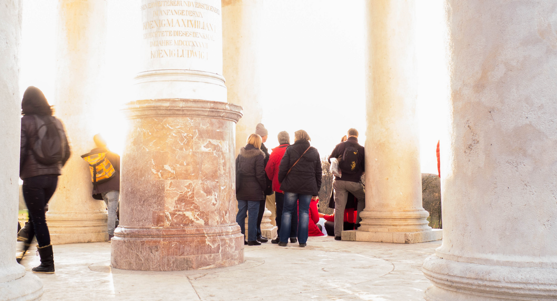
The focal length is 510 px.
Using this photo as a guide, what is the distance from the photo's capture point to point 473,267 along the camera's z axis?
13.6ft

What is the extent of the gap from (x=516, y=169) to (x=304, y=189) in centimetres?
766

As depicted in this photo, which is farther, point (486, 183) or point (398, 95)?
point (398, 95)

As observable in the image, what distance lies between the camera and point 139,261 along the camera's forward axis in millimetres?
7883

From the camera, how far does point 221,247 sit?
8.19m

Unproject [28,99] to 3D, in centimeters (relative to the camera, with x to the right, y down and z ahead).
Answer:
(-379, -78, 776)

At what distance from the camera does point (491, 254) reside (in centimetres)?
410

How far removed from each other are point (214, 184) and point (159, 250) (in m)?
1.32

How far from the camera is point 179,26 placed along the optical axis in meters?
8.28

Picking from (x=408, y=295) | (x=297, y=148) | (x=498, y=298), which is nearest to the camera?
(x=498, y=298)

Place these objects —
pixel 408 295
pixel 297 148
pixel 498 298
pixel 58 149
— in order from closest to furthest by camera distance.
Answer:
pixel 498 298 < pixel 408 295 < pixel 58 149 < pixel 297 148

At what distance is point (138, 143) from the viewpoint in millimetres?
8141

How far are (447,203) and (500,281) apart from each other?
80cm

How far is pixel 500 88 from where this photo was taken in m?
4.12

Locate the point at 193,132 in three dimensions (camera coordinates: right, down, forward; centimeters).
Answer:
(-135, -28, 812)

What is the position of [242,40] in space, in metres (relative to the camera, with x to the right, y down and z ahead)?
(-1.03, -3.17, 14.81)

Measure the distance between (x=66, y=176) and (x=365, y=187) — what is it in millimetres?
7871

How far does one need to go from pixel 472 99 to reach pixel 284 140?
28.0 ft

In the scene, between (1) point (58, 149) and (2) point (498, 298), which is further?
(1) point (58, 149)

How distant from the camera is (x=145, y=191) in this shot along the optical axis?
8.02m

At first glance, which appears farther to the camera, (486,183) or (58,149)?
(58,149)

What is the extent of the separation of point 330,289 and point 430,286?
5.71ft

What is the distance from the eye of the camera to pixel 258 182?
470 inches
